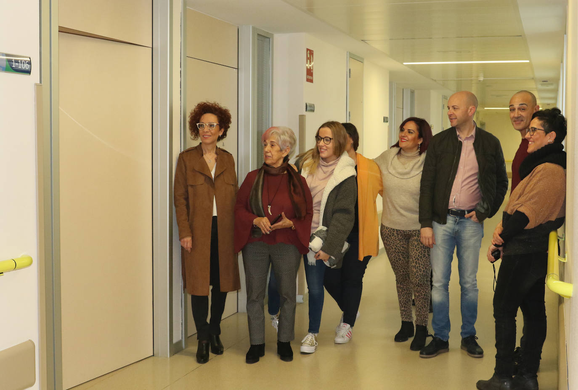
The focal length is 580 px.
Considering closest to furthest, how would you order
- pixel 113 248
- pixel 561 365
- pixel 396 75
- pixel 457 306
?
pixel 561 365, pixel 113 248, pixel 457 306, pixel 396 75

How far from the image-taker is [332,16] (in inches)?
188

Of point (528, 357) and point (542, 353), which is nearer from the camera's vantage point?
point (528, 357)

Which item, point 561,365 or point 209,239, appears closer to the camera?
point 561,365

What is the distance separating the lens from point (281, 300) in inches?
152

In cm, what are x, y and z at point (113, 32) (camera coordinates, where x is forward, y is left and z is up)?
(352, 106, 98)

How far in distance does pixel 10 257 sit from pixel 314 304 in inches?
95.7

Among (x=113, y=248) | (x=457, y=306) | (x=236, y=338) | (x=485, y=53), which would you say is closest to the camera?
(x=113, y=248)

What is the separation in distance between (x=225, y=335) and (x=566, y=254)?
2829 mm

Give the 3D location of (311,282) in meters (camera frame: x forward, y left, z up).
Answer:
(4.08, -0.16, -0.62)

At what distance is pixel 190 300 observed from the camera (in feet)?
14.1

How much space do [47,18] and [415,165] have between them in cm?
249

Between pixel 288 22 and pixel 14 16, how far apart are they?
326 centimetres

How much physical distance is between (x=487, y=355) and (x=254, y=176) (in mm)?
2022

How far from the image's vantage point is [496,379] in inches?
129

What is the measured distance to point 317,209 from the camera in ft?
13.1

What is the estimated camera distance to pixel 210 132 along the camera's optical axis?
12.5 ft

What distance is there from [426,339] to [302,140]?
2.13m

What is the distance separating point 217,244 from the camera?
386cm

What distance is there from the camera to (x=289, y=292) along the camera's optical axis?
382 centimetres

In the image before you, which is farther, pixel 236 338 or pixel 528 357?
pixel 236 338

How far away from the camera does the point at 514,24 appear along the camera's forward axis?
16.3 feet

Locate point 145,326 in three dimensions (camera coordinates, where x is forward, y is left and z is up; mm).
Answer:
(3908, 967, -882)
